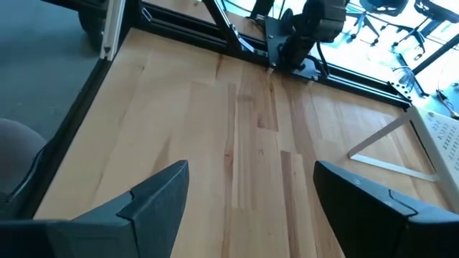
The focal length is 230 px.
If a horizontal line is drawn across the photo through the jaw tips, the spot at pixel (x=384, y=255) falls below it.
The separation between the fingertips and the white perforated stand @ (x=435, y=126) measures 0.368 metres.
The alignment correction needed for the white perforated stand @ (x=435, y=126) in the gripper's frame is 0.285 metres to the right and 0.059 metres down.
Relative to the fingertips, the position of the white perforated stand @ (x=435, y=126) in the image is higher.
